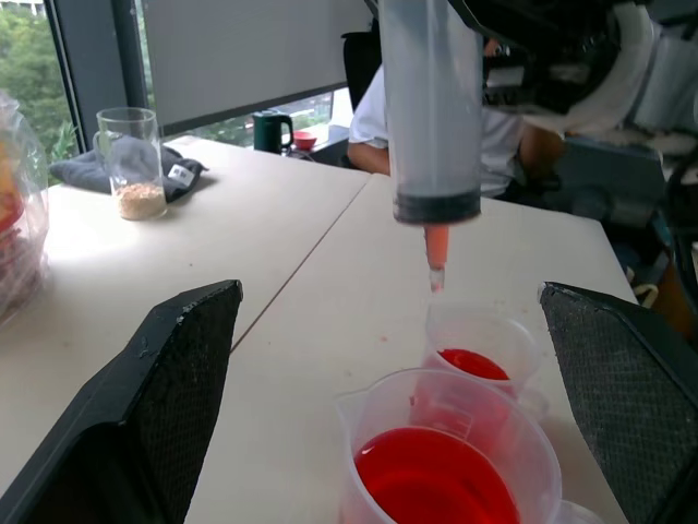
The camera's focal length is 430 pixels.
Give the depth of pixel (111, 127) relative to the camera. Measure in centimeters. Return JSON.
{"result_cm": 47.9}
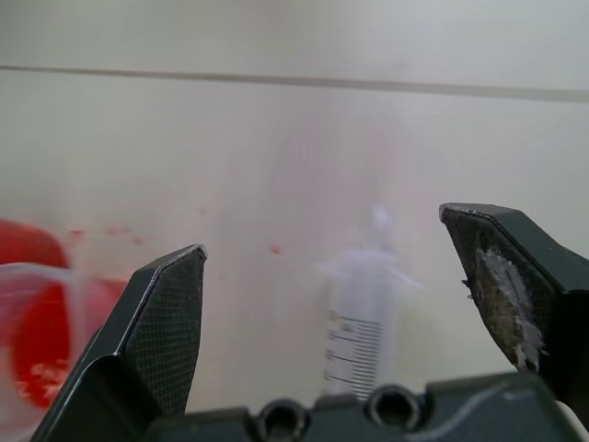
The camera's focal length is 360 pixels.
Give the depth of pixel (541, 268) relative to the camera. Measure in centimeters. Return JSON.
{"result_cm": 6.1}
